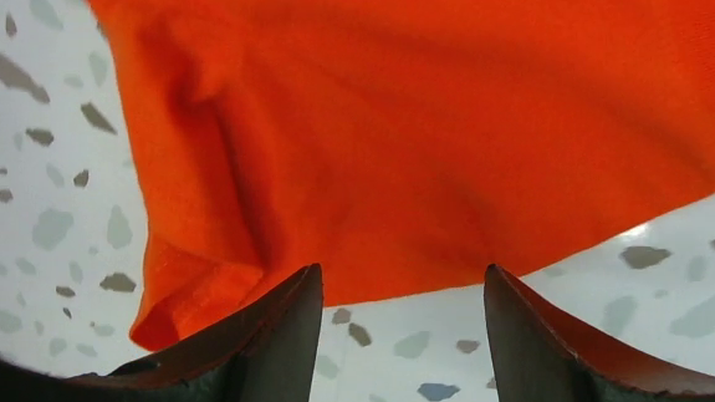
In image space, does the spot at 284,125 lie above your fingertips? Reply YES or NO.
YES.
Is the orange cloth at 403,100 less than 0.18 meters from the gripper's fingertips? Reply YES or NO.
YES.
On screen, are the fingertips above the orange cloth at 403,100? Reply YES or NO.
NO.
